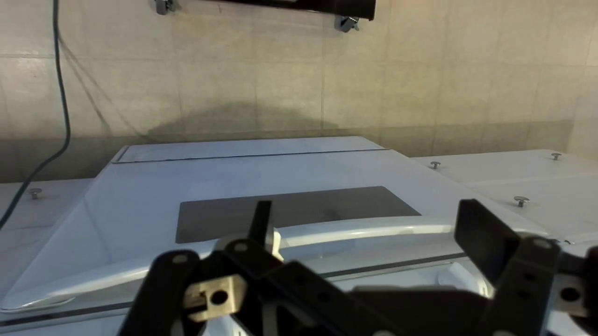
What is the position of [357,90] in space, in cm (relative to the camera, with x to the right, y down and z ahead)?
(19.6, -27.7, 118.8)

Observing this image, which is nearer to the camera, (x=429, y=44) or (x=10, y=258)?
(x=10, y=258)

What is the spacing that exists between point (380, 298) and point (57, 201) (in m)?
0.874

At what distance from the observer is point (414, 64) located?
1.215 metres

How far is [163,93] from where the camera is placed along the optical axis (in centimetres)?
103.3

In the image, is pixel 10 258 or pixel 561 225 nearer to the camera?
pixel 10 258

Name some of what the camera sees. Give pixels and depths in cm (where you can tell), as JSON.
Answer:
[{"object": "lever", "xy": [276, 242]}, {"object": "curved oven handle", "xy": [364, 231], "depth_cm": 41.4}, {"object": "cord", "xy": [65, 111]}]

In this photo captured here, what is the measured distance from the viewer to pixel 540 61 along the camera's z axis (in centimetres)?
134.8

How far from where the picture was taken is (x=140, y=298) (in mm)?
91

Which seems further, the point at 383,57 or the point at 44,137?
the point at 383,57

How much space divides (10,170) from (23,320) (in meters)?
0.895

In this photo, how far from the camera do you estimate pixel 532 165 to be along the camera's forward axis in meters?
1.083

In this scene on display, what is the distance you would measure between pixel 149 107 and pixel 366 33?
0.734 meters

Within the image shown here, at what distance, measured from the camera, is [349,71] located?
3.812 feet

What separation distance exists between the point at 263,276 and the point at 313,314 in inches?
0.78

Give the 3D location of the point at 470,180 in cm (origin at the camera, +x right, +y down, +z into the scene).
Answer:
(46.3, 2.9, 93.9)

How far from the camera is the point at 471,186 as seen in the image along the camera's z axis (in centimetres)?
89.0

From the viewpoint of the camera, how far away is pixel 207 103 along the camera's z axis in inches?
42.28
